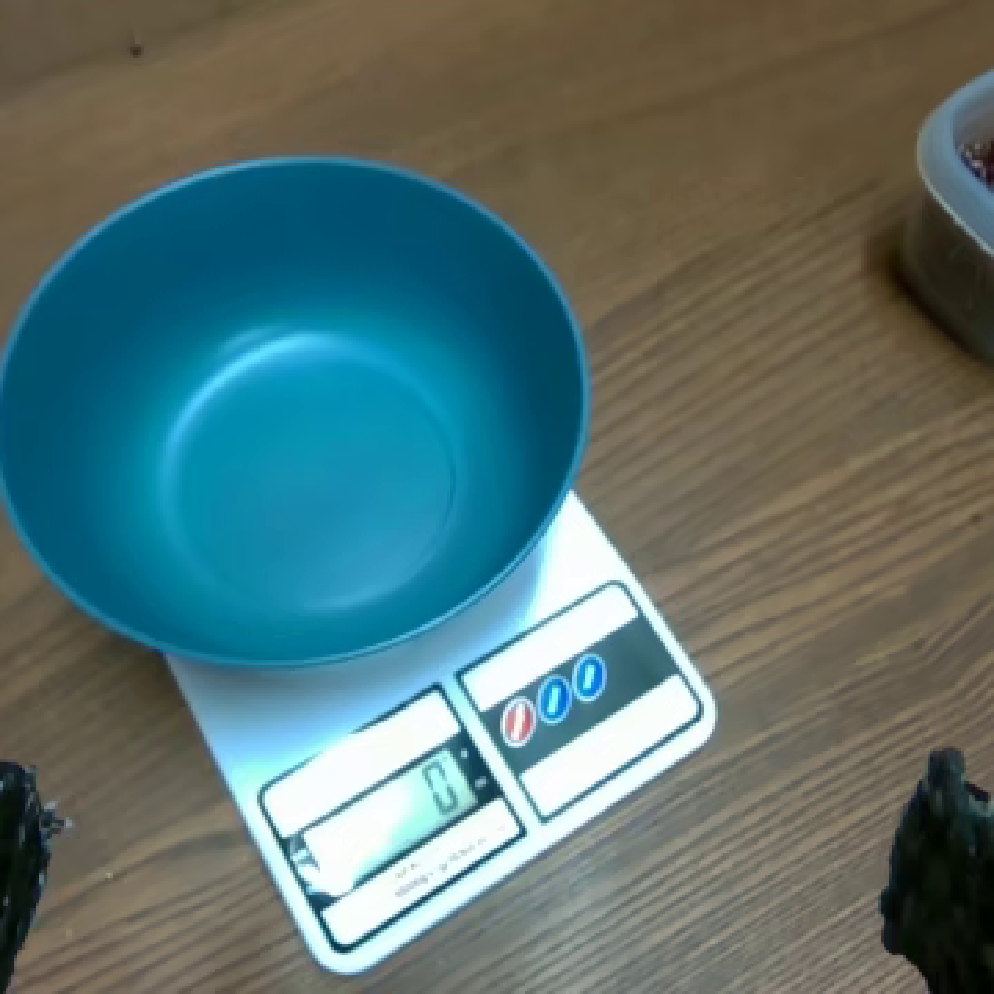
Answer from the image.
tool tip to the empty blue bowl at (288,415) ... 24 centimetres.
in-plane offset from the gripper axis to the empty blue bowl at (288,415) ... Move 7 centimetres to the left and 4 centimetres down.
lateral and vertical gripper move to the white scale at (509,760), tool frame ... The in-plane displacement from the gripper axis to the white scale at (509,760) amounts to 1 centimetre to the right and 13 centimetres down.
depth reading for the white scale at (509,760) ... 29 centimetres.
